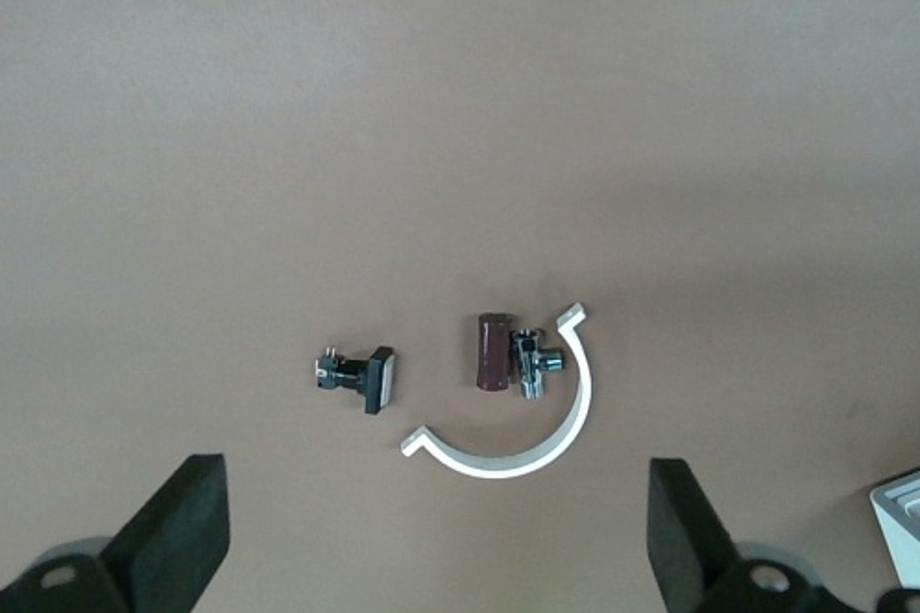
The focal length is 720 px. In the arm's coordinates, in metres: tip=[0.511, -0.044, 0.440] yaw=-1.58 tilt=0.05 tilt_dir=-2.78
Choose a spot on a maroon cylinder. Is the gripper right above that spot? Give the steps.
Maroon cylinder: at (496, 322)
Spot straight below the gripper: (461, 232)
Offset right in the image ≈ 0.027 m
Offset up in the image ≈ -0.074 m
Image right, in the arm's axes = (cos(yaw), sin(yaw)) = (cos(-1.58), sin(-1.58)) = (-0.009, -1.000)
Image up, in the arm's axes = (-sin(yaw), cos(yaw)) = (1.000, -0.009)
Move = offset right * image right + offset up * image up = 0.027 * (-0.009, -1.000) + (-0.074) * (1.000, -0.009) = (-0.074, -0.026) m
Target = tip + move = (0.511, -0.044) + (-0.074, -0.026) = (0.437, -0.070) m
Distance to move = sqrt((-0.074)^2 + (-0.026)^2) = 0.078 m
Lined up (within 0.02 m)? 0.078 >= 0.02, so no
